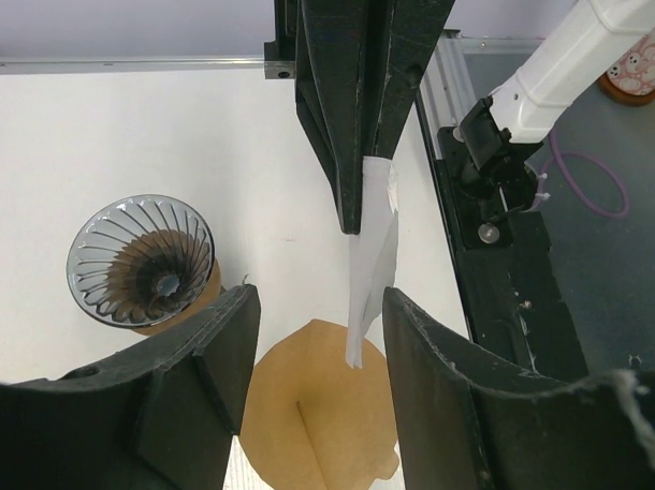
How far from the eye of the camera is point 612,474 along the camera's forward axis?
31 mm

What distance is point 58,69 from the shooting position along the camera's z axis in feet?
2.143

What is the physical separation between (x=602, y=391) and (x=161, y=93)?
698mm

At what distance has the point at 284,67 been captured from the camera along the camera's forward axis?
21.4 cm

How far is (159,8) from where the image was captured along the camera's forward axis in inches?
24.42

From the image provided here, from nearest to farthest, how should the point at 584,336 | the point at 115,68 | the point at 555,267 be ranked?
the point at 584,336 < the point at 555,267 < the point at 115,68

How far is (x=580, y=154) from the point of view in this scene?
2.116ft

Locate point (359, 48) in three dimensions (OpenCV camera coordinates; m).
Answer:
(0.012, -0.073, 0.155)

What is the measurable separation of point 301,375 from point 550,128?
366 millimetres

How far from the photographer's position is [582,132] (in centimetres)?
66.2

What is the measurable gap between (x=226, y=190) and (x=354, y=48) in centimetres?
44.4

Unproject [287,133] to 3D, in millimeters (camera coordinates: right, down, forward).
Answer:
(-59, -164, 618)

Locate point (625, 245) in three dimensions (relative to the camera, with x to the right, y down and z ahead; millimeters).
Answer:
(426, 0, 590)

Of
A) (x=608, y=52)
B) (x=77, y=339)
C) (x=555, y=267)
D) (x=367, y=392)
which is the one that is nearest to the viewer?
(x=367, y=392)

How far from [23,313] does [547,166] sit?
732 millimetres

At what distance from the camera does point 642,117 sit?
0.684 meters

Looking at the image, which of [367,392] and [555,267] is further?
[555,267]

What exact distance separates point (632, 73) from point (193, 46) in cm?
70.2

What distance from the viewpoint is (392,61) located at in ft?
0.528

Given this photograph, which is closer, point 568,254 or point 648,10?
point 648,10

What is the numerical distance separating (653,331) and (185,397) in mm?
656

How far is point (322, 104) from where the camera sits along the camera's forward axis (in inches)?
6.69
